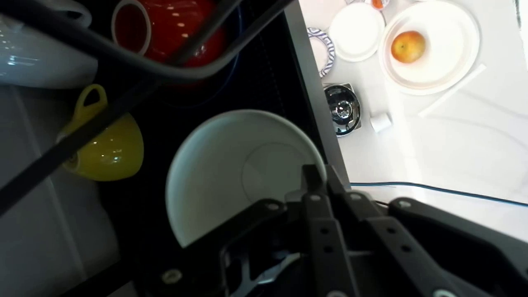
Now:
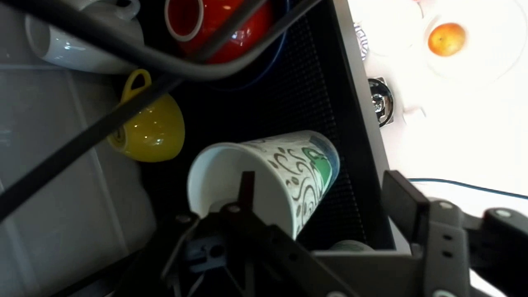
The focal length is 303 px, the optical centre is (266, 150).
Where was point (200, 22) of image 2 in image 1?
[147, 42]
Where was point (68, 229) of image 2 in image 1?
[17, 257]
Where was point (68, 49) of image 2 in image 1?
[12, 65]
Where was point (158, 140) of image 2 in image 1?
[115, 158]
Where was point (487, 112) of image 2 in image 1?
[448, 116]
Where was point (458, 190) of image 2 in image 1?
[422, 192]
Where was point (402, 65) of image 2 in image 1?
[368, 72]
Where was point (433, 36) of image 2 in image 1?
[395, 44]
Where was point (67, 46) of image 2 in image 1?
[11, 62]
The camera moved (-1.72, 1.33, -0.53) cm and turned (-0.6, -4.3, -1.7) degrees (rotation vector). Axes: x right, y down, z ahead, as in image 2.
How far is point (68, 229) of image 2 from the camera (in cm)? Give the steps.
Same point in image 1: (17, 257)
Lens distortion: small
Corrected for the turn = (17, 257) rotated by (0.6, 4.3, 1.7) degrees = (51, 241)
Parallax in x = 51 − 68 = -17 px
Pixels from centre = 51 − 266 = -215 px
Depth = (focal length × move right − pixels from centre × move ahead) ÷ parallax = (303 × (-1.72) − (-215) × (-0.53)) ÷ (-17) = (-521.16 − 113.95) ÷ (-17) = -635.11 ÷ (-17) = 37.4 cm
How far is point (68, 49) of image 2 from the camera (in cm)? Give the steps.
Same point in image 1: (12, 65)
Lens distortion: small
Corrected for the turn = (12, 65) rotated by (0.6, 4.3, 1.7) degrees = (50, 60)
Parallax in x = 50 − 68 = -18 px
Pixels from centre = 50 − 266 = -216 px
Depth = (focal length × move right − pixels from centre × move ahead) ÷ parallax = (303 × (-1.72) − (-216) × (-0.53)) ÷ (-18) = (-521.16 − 114.48) ÷ (-18) = -635.64 ÷ (-18) = 35.3 cm
